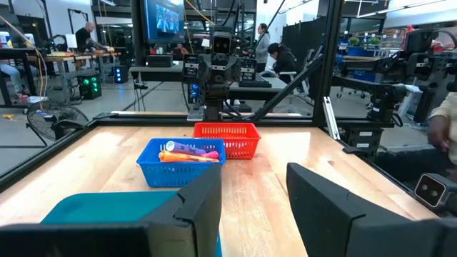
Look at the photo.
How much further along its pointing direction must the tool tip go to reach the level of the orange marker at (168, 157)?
0.266 m in the pointing direction.
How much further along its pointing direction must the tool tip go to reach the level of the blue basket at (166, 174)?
0.248 m in the pointing direction.
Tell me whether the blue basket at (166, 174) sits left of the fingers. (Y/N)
Y
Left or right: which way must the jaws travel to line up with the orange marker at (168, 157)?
For the orange marker at (168, 157), it's left.
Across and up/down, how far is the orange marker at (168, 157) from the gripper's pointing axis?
Move 0.118 m to the left and 0.126 m down.
